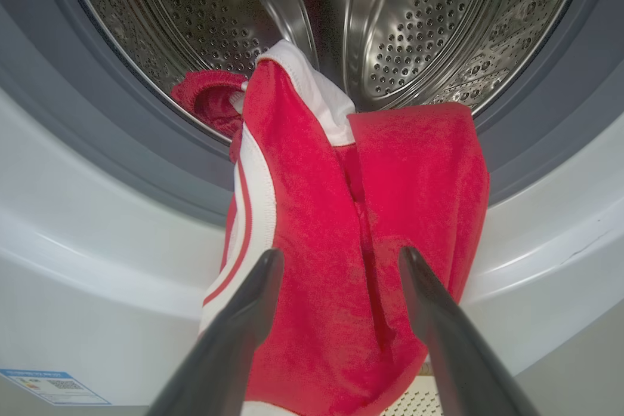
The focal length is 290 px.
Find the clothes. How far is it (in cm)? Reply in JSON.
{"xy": [340, 239], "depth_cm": 17.6}
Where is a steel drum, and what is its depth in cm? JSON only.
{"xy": [411, 48], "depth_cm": 42.6}
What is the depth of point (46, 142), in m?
0.134
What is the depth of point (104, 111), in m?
0.146
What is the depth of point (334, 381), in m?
0.205
